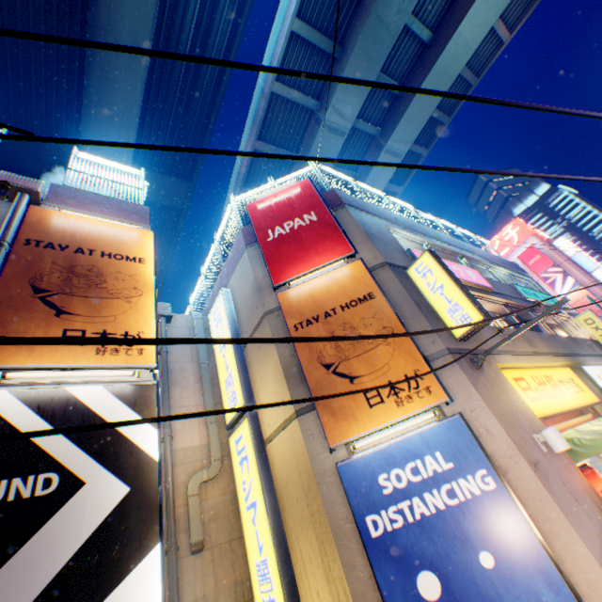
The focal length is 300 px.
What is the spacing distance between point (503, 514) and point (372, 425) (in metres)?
2.45

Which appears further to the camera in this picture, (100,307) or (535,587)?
(100,307)

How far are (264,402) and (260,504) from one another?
234 centimetres

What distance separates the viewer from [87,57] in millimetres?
14703

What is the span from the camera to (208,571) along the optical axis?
279 inches

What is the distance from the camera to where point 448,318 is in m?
7.71

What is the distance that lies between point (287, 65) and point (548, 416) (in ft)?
69.2

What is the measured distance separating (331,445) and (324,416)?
1.97 feet

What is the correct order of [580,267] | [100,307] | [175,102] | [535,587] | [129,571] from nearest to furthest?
1. [129,571]
2. [535,587]
3. [100,307]
4. [175,102]
5. [580,267]

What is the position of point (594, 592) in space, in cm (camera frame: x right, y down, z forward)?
(433, 430, 445)

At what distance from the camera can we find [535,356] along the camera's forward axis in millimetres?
9609

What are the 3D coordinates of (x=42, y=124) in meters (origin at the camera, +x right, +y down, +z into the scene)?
(-14.85, -10.14, 17.31)

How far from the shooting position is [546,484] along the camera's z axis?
5293 mm

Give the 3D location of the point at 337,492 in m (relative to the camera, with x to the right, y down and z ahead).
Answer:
(0.71, 3.76, 5.91)

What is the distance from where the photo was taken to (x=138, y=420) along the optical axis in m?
2.09

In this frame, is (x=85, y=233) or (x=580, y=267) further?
(x=580, y=267)

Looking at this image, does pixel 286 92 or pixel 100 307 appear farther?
pixel 286 92

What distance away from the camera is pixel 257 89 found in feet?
65.5

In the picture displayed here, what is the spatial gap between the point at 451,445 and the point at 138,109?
832 inches

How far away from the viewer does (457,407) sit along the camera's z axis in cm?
620

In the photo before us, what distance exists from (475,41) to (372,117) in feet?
22.7

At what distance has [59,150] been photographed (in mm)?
18172

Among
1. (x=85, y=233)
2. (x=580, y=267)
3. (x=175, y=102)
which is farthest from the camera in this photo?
(x=580, y=267)
